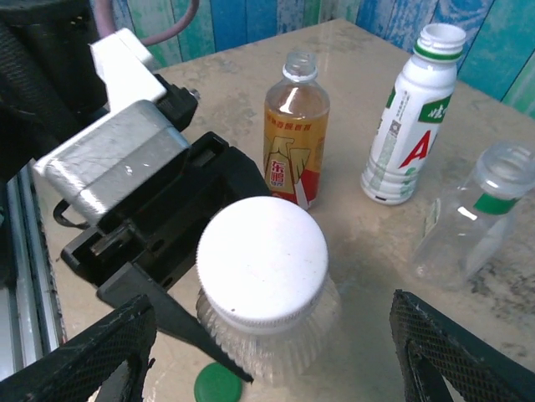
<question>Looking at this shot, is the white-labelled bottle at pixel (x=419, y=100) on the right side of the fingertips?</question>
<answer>yes</answer>
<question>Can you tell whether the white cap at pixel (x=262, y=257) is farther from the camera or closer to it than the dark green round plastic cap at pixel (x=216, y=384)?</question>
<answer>closer</answer>
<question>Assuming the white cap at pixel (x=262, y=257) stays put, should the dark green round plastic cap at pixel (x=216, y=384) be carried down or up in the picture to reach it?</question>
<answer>up</answer>
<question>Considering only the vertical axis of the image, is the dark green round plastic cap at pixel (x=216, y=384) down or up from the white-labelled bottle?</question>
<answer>down</answer>
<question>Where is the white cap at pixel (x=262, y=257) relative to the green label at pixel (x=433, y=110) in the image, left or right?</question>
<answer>left</answer>
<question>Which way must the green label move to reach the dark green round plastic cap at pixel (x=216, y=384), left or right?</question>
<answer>left</answer>
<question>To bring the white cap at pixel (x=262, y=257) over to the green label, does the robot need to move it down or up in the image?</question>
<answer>up</answer>
